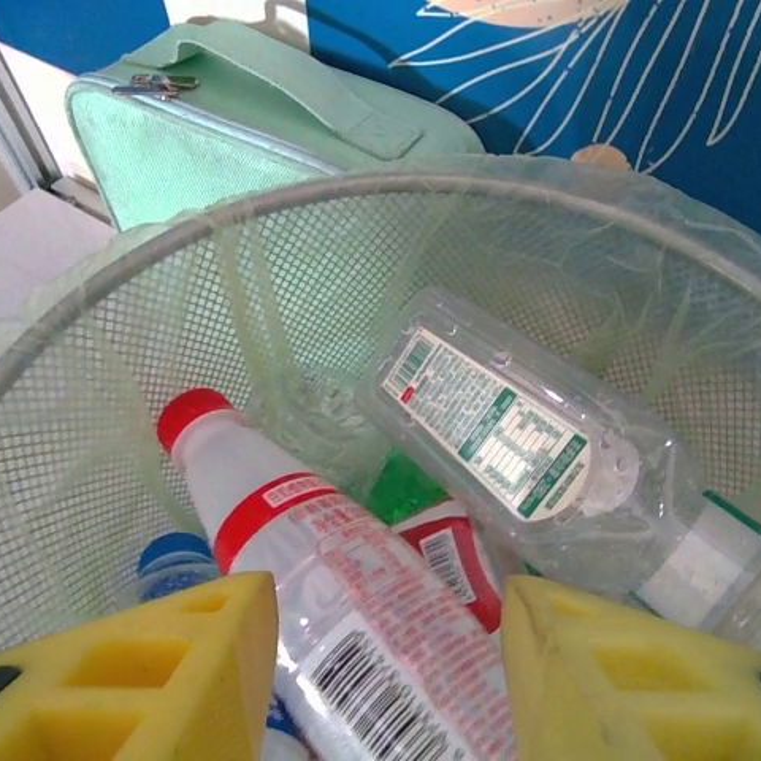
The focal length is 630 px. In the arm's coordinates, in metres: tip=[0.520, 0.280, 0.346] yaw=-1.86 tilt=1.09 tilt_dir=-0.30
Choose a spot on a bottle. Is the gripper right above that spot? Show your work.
Bottle: pixel (390, 673)
Going straight down, the gripper lands at: (385, 682)
Gap right in the picture ≈ 0.001 m
Gap up in the picture ≈ 0.002 m
Picture right, in the arm's axes = (cos(yaw), sin(yaw)) = (cos(-1.86), sin(-1.86)) = (-0.285, -0.958)
Picture up, in the arm's axes = (-sin(yaw), cos(yaw)) = (0.958, -0.285)
Move = gap right × picture right + gap up × picture up = 0.001 × (-0.285, -0.958) + 0.002 × (0.958, -0.285) = (0.002, -0.002) m
Target = tip + move = (0.520, 0.280) + (0.002, -0.002) = (0.522, 0.278) m
Length of the move = √(0.002² + (-0.002)²) = 0.003 m
Lined up (within 0.02 m)? 0.003 < 0.02, so yes
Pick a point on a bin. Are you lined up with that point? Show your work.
Bin: pixel (38, 487)
Going straight down, the gripper lands at: (385, 682)
Gap right in the picture ≈ -0.104 m
Gap up in the picture ≈ 0.054 m
Picture right, in the arm's axes = (cos(yaw), sin(yaw)) = (cos(-1.86), sin(-1.86)) = (-0.285, -0.958)
Picture up, in the arm's axes = (-sin(yaw), cos(yaw)) = (0.958, -0.285)
Move = gap right × picture right + gap up × picture up = -0.104 × (-0.285, -0.958) + 0.054 × (0.958, -0.285) = (0.081, 0.084) m
Target = tip + move = (0.520, 0.280) + (0.081, 0.084) = (0.601, 0.364) m
Length of the move = √(0.081² + 0.084²) = 0.117 m
Lined up (within 0.02 m)? 0.117 ≥ 0.02, so no
